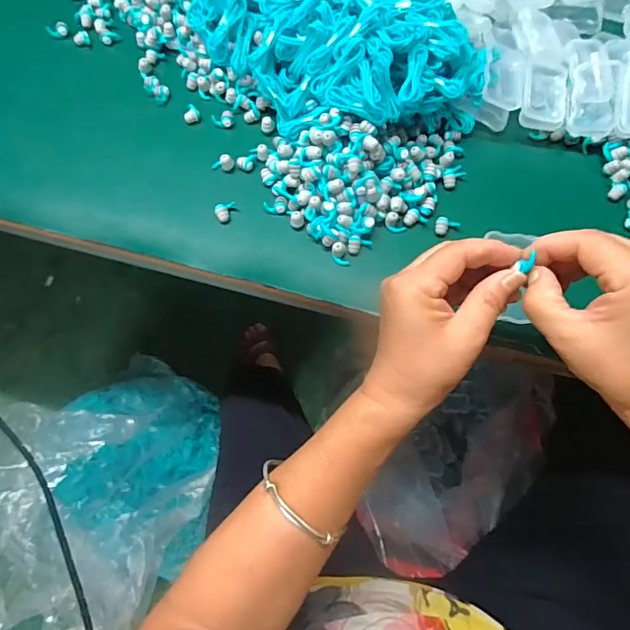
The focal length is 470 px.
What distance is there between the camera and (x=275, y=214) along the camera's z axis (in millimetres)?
396

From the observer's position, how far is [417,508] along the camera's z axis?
81.1 cm

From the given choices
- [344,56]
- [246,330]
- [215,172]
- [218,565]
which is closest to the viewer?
[218,565]

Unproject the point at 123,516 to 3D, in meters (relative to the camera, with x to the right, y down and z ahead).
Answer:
(-0.281, 0.293, 0.685)

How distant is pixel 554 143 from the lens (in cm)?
42.4

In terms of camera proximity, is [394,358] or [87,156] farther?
[87,156]

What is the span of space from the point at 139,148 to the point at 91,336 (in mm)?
881

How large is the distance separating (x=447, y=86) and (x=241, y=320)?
802 mm

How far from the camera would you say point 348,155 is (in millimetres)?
371

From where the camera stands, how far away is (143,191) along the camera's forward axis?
0.410 meters

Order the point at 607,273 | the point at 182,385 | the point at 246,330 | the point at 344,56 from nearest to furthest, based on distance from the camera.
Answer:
the point at 607,273 → the point at 344,56 → the point at 182,385 → the point at 246,330

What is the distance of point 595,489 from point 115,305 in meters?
1.049

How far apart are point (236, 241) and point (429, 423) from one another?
0.597 metres

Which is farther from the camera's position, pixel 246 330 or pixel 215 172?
pixel 246 330

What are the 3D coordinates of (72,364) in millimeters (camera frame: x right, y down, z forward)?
(-624, 123, 1190)

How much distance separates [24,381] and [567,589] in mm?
1229

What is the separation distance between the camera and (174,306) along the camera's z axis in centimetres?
111.1

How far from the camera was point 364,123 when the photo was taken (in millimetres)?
368

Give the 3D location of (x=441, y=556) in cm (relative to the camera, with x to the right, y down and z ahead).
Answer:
(15.1, 28.9, 57.5)

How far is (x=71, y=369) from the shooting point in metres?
1.190

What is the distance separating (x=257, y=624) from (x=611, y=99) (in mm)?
487

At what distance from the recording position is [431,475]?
32.90 inches

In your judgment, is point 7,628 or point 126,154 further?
point 7,628
